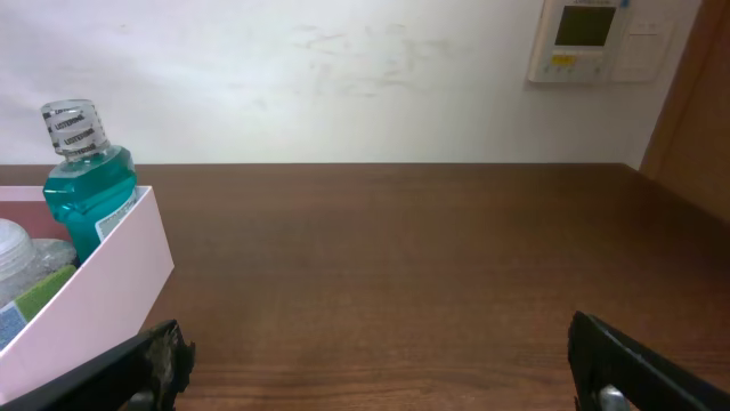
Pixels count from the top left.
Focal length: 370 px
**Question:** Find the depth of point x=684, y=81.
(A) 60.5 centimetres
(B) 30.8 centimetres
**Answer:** A

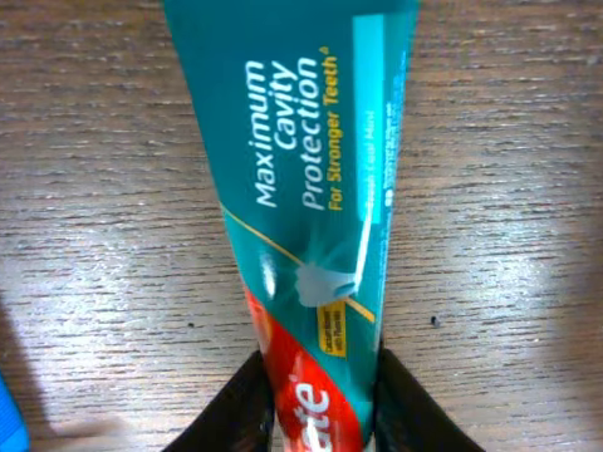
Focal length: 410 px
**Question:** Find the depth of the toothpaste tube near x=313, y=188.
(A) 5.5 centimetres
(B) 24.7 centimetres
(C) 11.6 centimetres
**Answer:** A

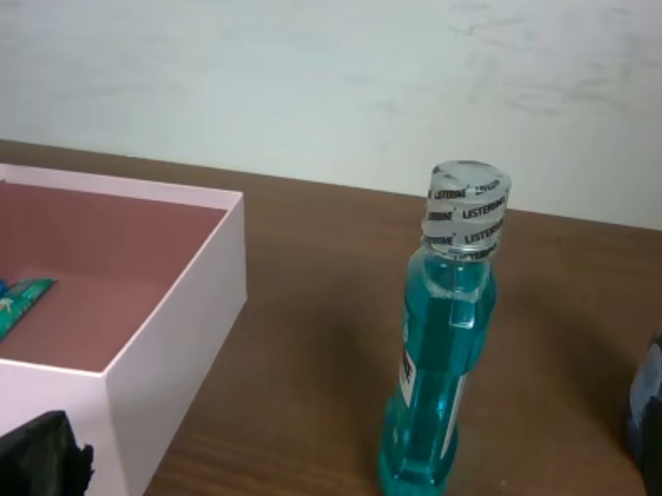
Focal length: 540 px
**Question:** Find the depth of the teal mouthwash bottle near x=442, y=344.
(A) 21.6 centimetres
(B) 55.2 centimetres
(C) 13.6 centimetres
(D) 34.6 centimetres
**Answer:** A

